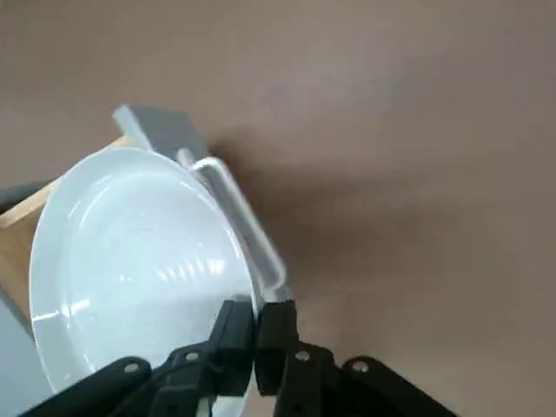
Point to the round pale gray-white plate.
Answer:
(142,270)

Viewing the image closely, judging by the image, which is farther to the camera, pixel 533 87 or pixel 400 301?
pixel 400 301

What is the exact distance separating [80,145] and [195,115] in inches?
9.40

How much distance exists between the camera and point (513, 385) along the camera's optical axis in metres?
0.652

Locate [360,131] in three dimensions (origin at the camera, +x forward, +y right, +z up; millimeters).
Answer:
(569, 135, 137)

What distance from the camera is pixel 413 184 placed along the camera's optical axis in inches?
22.86

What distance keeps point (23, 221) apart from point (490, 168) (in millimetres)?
694

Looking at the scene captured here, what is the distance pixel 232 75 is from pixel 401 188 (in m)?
0.351

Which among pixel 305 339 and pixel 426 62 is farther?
pixel 305 339

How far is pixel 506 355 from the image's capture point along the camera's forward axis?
2.093 ft

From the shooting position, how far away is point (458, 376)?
0.663 meters

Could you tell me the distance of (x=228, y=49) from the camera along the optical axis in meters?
0.562

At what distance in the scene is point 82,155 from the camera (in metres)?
0.644

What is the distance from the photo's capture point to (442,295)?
62.5 centimetres

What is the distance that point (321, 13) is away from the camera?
53.1 centimetres

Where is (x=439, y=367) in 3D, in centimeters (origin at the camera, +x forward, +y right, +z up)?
(66.2, 31.5, -30.8)

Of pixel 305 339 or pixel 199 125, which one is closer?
pixel 199 125

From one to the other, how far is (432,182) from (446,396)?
1.465 ft
